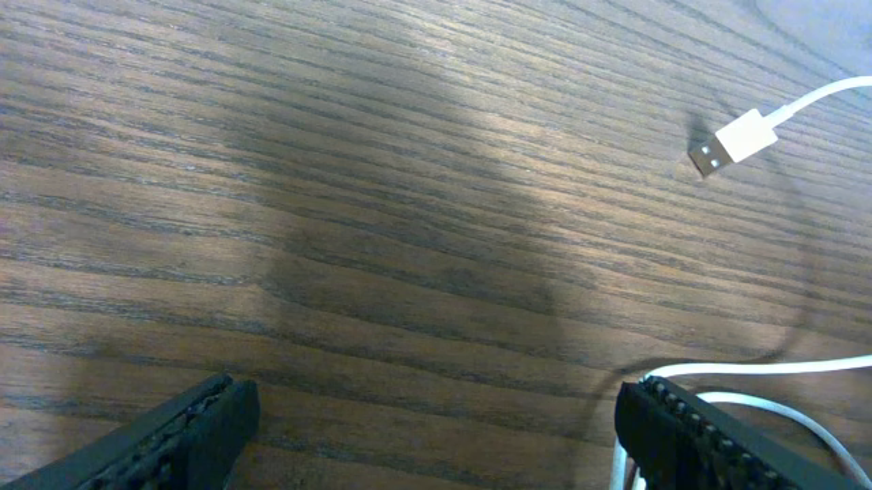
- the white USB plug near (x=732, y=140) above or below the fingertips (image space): above
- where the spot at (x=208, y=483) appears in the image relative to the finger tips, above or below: below
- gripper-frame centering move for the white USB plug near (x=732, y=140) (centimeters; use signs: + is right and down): 11.2, -3.5
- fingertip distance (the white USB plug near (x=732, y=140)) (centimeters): 15.3
